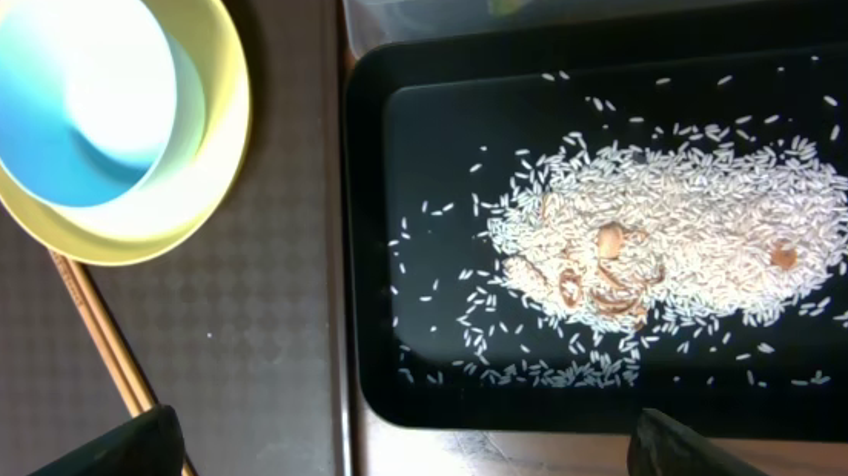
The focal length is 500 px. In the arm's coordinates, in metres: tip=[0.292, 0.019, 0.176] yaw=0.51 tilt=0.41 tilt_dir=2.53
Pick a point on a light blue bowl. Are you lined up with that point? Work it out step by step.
Light blue bowl: at (77, 74)
Going straight down, the gripper lands at: (463, 311)
Error right in the picture ≈ -0.239 m
Error up in the picture ≈ 0.142 m
Picture right, in the arm's axes = (cos(yaw), sin(yaw)) = (cos(0.51), sin(0.51)) = (0.873, 0.488)
Picture up, in the arm's axes = (-sin(yaw), cos(yaw)) = (-0.488, 0.873)
Move = error right · picture right + error up · picture up = -0.239 · (0.873, 0.488) + 0.142 · (-0.488, 0.873) = (-0.278, 0.007) m
Goal = tip + move = (0.292, 0.019) + (-0.278, 0.007) = (0.014, 0.026) m
Length of the move = √((-0.278)² + 0.007²) = 0.278 m
Lined up (within 0.02 m)? 0.278 ≥ 0.02, so no
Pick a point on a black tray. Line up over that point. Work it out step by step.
Black tray: at (450, 95)
Going straight down, the gripper lands at: (463, 311)
Error right in the picture ≈ -0.007 m
Error up in the picture ≈ 0.116 m
Picture right, in the arm's axes = (cos(yaw), sin(yaw)) = (cos(0.51), sin(0.51)) = (0.873, 0.488)
Picture up, in the arm's axes = (-sin(yaw), cos(yaw)) = (-0.488, 0.873)
Move = error right · picture right + error up · picture up = -0.007 · (0.873, 0.488) + 0.116 · (-0.488, 0.873) = (-0.063, 0.098) m
Goal = tip + move = (0.292, 0.019) + (-0.063, 0.098) = (0.229, 0.117) m
Length of the move = √((-0.063)² + 0.098²) = 0.117 m
Already lined up (within 0.02 m)? 0.117 ≥ 0.02, so no
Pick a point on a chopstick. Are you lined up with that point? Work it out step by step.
Chopstick: at (125, 373)
Going straight down, the gripper lands at: (463, 311)
Error right in the picture ≈ -0.218 m
Error up in the picture ≈ -0.049 m
Picture right, in the arm's axes = (cos(yaw), sin(yaw)) = (cos(0.51), sin(0.51)) = (0.873, 0.488)
Picture up, in the arm's axes = (-sin(yaw), cos(yaw)) = (-0.488, 0.873)
Move = error right · picture right + error up · picture up = -0.218 · (0.873, 0.488) + (-0.049) · (-0.488, 0.873) = (-0.166, -0.149) m
Goal = tip + move = (0.292, 0.019) + (-0.166, -0.149) = (0.126, -0.130) m
Length of the move = √((-0.166)² + (-0.149)²) = 0.223 m
Lined up (within 0.02 m)? 0.223 ≥ 0.02, so no
